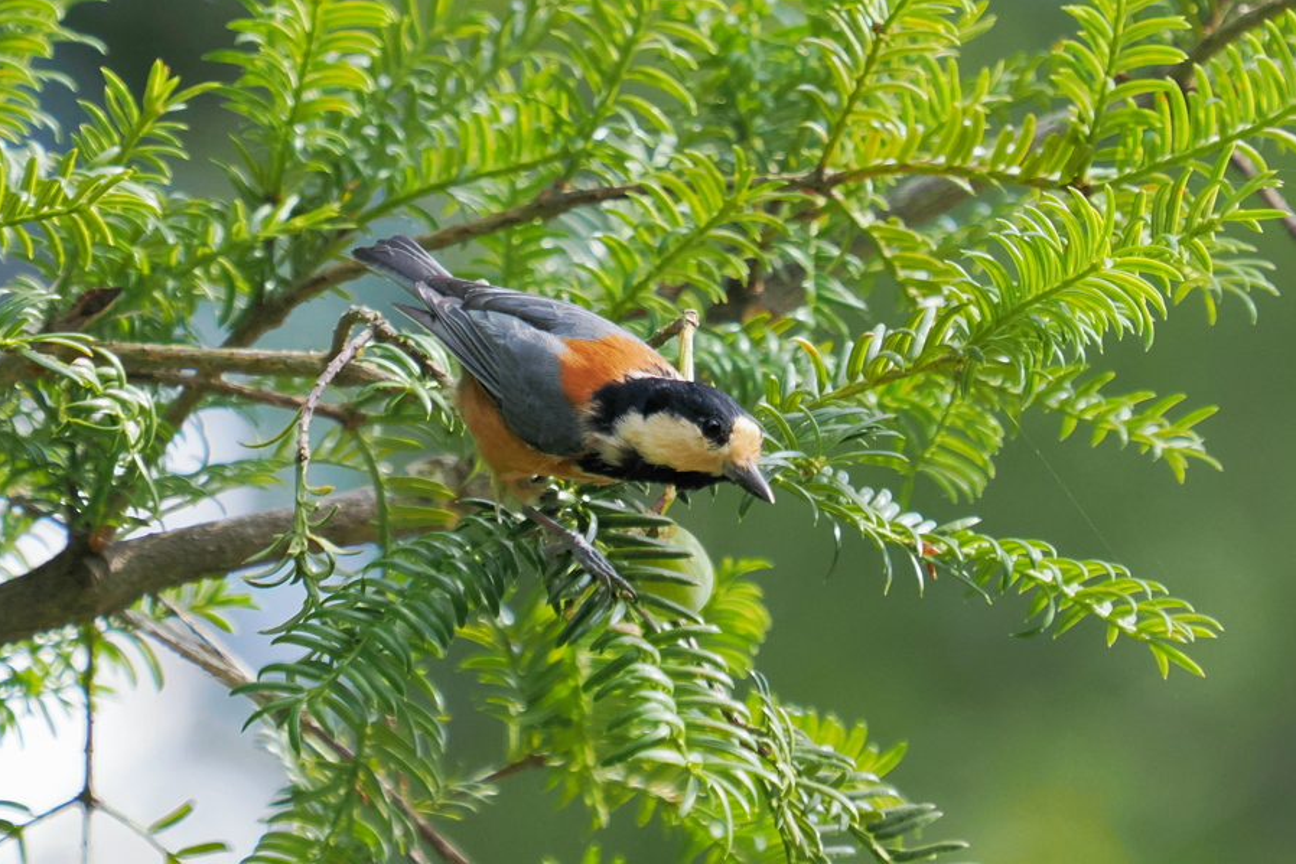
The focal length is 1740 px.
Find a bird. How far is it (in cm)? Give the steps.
Location: (570, 393)
Edges: (352, 254), (775, 499)
Apparent size = √((775 − 352)² + (499 − 254)²) = 489 px
Real size ≈ 12.0 cm
Depth = focal length × real size ÷ apparent size = 1740 × 12.0 ÷ 489 = 42.7 cm
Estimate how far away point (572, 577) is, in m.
0.368
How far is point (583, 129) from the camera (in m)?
0.427
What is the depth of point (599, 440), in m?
0.422
